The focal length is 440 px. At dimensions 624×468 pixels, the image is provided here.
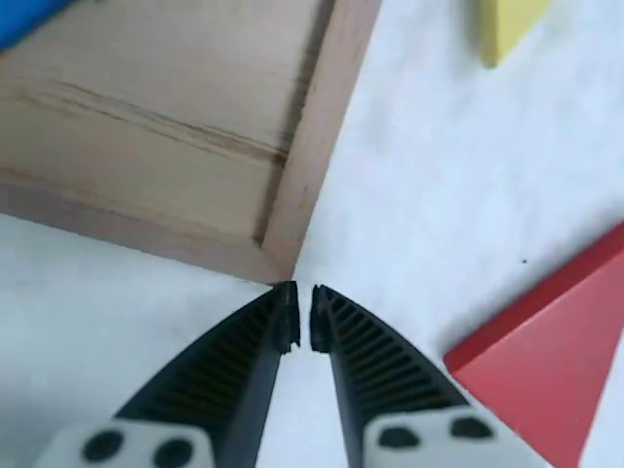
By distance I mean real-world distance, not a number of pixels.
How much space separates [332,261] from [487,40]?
69 mm

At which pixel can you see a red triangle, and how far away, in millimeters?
(550, 355), 131 millimeters

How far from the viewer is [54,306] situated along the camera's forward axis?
136mm

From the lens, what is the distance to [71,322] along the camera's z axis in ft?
0.453

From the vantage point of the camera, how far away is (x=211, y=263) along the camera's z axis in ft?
0.408

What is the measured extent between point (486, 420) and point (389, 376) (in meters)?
0.021

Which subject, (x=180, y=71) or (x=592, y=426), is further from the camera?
(x=592, y=426)

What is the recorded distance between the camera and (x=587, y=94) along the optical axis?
0.111 metres

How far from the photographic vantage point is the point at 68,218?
122 mm

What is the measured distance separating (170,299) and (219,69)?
2.71 inches

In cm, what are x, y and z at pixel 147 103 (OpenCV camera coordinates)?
(-4.4, -3.3, 11.3)

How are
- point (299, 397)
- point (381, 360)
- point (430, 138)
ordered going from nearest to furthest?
point (381, 360) → point (430, 138) → point (299, 397)

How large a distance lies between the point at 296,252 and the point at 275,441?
7.5 cm

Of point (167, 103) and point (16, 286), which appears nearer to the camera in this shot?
point (167, 103)

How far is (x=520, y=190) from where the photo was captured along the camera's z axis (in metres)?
0.120

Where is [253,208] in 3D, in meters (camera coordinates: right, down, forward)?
(-0.019, -0.007, 0.122)

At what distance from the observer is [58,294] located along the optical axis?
13.5 centimetres

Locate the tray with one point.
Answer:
[314, 145]

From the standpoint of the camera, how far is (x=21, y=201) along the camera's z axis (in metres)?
0.121
